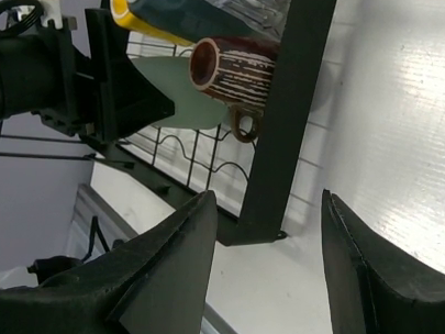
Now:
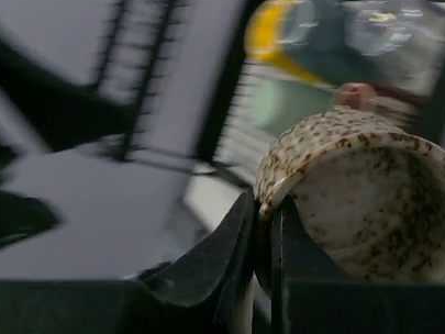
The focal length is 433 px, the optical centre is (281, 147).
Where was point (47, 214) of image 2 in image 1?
moved
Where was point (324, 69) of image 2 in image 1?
[183, 27]
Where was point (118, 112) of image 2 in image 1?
moved
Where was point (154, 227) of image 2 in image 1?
[58, 221]
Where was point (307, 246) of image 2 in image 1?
on the gripper
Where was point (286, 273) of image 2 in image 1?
on the gripper
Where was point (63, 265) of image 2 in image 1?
out of view
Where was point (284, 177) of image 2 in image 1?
moved
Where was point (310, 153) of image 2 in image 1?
moved
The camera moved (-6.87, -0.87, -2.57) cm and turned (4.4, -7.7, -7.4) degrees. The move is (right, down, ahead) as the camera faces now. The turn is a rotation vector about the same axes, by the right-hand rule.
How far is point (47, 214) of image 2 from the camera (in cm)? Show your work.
Match in image 1: it moved, so can't triangulate
Depth ≈ 17.7 cm
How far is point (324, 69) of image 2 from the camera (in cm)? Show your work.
Match in image 1: (183, 27)
Lens distortion: small
Corrected for the turn = (183, 27) rotated by (-4.4, 7.7, 7.4) degrees = (257, 57)
Disparity in x = 257 - 324 = -67 px
Pixels from centre = 257 - 281 = -24 px
Depth = (focal length × move right - pixels from centre × move ahead) / disparity = (433 × (-6.87) - (-24) × (-2.57)) / (-67) = (-2974.71 - 61.68) / (-67) = -3036.39 / (-67) = 45.3 cm
